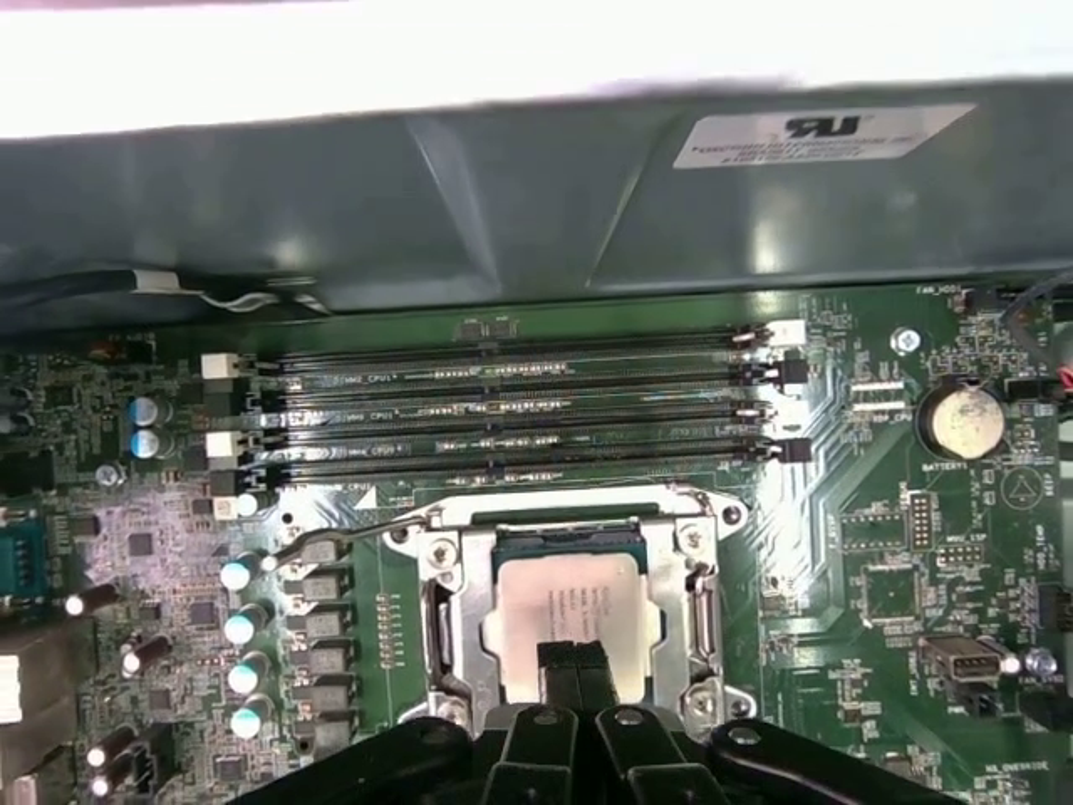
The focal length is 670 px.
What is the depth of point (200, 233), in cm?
11.4
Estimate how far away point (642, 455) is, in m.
0.187
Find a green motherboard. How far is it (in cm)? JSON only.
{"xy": [874, 569], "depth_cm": 19.0}
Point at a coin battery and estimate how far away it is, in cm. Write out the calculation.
Position in the image: (958, 418)
Edges: (926, 394), (997, 450)
Span in the image = sqrt((997 - 926)^2 + (450 - 394)^2) = 90 px
Physical span: about 2.4 cm
Distance = focal length * physical span / span in the image = 670 * 2.4 / 90 = 17.9 cm
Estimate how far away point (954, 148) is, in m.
0.084
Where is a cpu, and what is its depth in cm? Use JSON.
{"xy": [570, 591], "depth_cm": 18.1}
